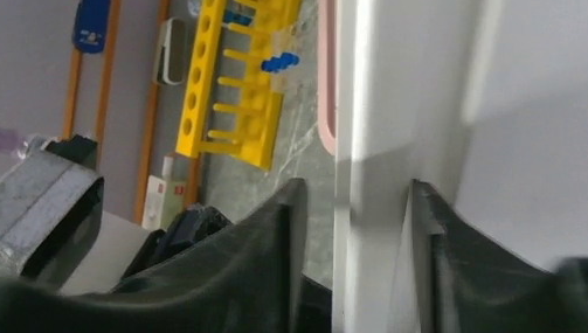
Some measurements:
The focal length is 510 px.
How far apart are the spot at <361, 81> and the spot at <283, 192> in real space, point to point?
roughly 0.034 m
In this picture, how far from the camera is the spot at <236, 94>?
Maybe 0.739 m.
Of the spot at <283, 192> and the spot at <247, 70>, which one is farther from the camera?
That's the spot at <247, 70>.
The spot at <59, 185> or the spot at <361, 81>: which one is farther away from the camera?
The spot at <59, 185> lies farther out.
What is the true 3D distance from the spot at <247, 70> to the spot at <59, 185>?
They're about 0.529 m apart.
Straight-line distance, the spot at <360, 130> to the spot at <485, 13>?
I'd say 0.050 m.
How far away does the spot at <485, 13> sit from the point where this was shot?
Looks like 0.136 m.
